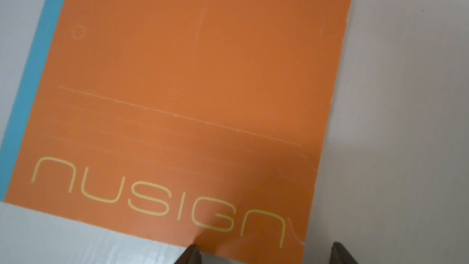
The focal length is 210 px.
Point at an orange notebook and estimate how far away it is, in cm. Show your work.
Location: (164, 136)
Endpoints: (27, 60), (327, 117)
Apparent size = √((327 − 27)² + (117 − 60)²) = 305 px
Real size ≈ 15.1 cm
Depth = focal length × real size ÷ apparent size = 210 × 15.1 ÷ 305 = 10.4 cm
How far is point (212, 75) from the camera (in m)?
0.10
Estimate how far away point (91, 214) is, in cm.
9.8
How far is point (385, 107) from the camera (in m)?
0.11
